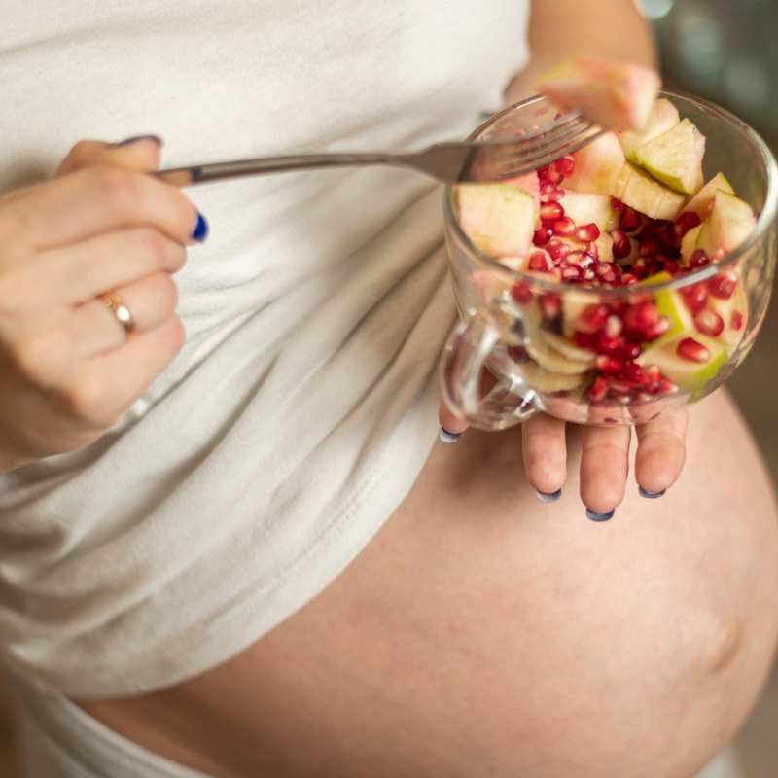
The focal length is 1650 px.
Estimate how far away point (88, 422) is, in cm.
54.7
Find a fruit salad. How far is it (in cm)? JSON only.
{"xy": [610, 249], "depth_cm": 61.5}
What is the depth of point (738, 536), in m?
0.698
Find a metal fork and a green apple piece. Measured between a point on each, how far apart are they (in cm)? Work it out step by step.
Metal fork: pixel (424, 162), depth: about 56.8 cm
Green apple piece: pixel (686, 367), depth: about 55.9 cm
Offset across the image: about 11.3 cm
Depth offset = 56.8 - 55.9 = 0.9 cm
Distance = sqrt(offset across the image^2 + depth offset^2) = sqrt(11.3^2 + 0.9^2) = 11.3 cm
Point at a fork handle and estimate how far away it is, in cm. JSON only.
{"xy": [271, 165], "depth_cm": 54.7}
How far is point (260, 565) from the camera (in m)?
0.646
